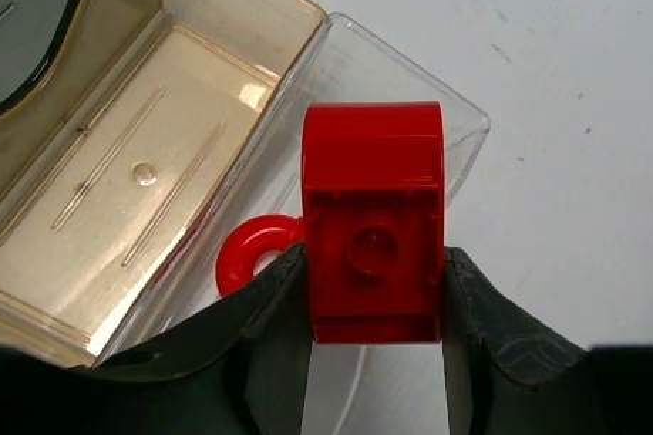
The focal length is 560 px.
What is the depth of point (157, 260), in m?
0.241
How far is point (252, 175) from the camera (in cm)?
26.3
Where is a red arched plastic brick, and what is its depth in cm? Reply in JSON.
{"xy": [373, 158], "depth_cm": 12.7}
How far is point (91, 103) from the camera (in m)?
0.246
